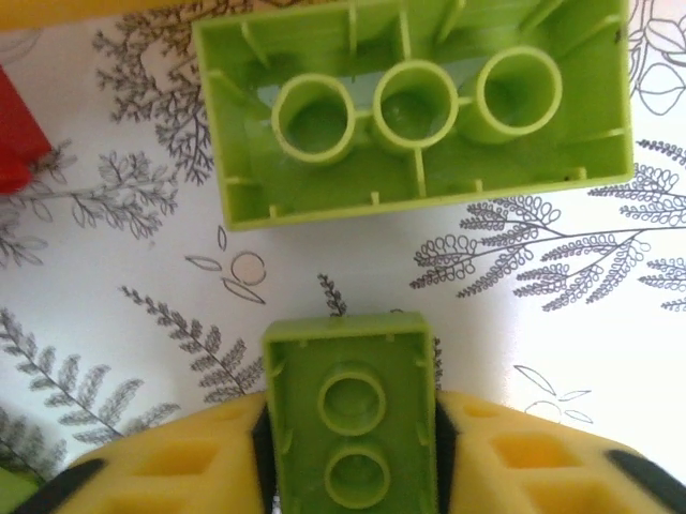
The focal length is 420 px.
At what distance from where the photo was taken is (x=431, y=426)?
80 millimetres

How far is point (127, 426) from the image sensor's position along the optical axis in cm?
9.5

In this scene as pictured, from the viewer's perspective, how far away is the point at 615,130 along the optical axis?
0.063 metres

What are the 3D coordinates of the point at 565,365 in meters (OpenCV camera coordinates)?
(0.048, 0.024, 0.092)

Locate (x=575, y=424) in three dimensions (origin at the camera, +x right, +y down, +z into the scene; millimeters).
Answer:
(52, 38, 94)

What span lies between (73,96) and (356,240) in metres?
0.065

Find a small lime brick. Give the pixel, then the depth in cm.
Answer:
(351, 423), 8.1 cm

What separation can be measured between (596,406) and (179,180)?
0.104 m

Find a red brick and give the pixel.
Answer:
[13, 145]

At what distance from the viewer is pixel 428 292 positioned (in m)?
0.090

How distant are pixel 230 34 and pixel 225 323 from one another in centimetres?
5.7

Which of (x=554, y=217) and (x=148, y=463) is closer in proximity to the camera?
(x=148, y=463)

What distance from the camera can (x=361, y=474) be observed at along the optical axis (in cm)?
8.5

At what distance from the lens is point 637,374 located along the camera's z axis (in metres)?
0.092

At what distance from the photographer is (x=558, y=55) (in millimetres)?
76

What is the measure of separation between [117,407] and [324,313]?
0.053m

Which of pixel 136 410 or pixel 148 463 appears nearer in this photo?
pixel 148 463

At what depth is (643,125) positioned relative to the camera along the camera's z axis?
84 mm

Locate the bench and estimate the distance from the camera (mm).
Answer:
(128, 277), 90 mm

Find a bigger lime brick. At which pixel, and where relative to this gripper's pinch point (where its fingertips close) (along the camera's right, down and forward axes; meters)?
[413,107], offset (0.011, -0.064, -0.011)

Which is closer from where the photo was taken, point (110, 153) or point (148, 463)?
point (148, 463)
